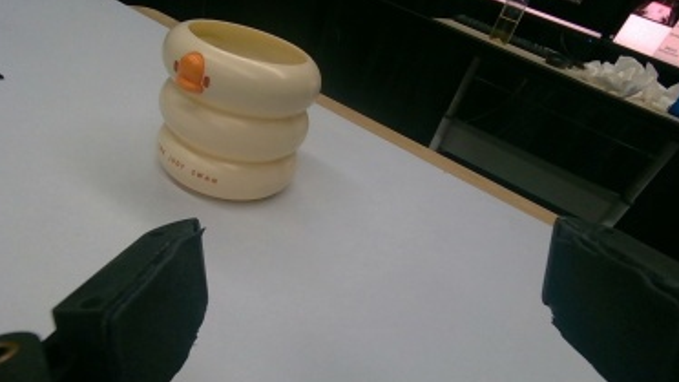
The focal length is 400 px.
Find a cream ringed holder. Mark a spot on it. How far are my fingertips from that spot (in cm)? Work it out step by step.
Where the fingertips would meet: at (372, 233), depth: about 11.2 cm
Cream ringed holder: at (243, 72), depth: about 22.8 cm
Ahead = object depth - fingertip depth = 22.8 - 11.2 = 11.6 cm
Right of the fingertips: about -6.5 cm
Down from the fingertips: about -8.6 cm
Distance = sqrt(ahead^2 + right^2 + down^2) = sqrt(11.6^2 + (-6.5)^2 + (-8.6)^2) = 15.8 cm
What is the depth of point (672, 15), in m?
1.28
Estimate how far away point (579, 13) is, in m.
1.38
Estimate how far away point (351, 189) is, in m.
0.35
